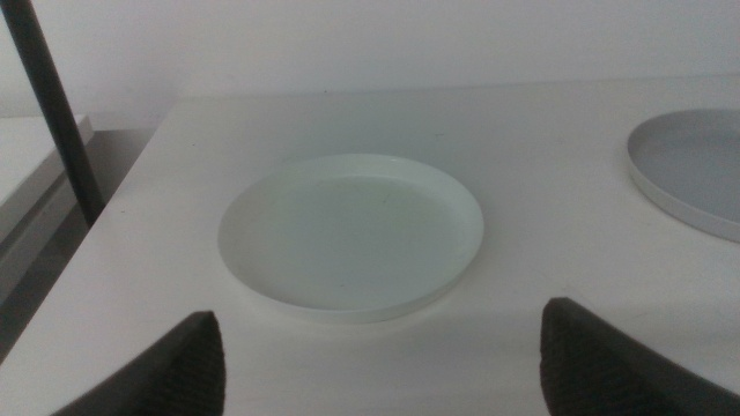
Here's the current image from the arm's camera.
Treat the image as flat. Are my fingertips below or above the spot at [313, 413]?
In the image, the fingertips are above the spot at [313, 413].

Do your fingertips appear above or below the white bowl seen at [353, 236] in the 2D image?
In the 2D image, the fingertips are below the white bowl seen at [353, 236].

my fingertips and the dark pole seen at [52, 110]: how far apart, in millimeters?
The straight-line distance between the gripper tips and the dark pole seen at [52, 110] is 364 millimeters.

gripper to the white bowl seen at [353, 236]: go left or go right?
With respect to the fingers, the white bowl seen at [353, 236] is located on the left.

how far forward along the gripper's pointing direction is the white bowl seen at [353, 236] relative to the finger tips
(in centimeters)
Depth-wise, along the approach, the white bowl seen at [353, 236] lies in front of the fingers by 25.4 centimeters.

